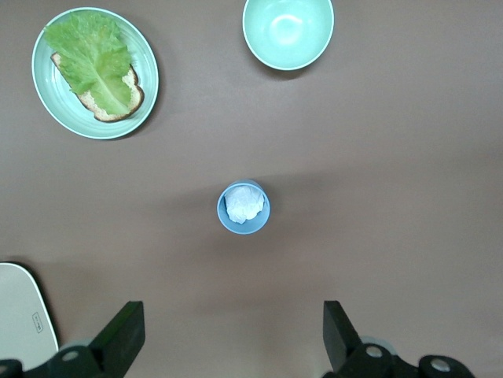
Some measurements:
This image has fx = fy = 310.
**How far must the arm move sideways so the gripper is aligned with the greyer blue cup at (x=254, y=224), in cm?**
Right 1.0 cm.

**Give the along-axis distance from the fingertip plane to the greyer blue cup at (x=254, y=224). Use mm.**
Approximately 334 mm.

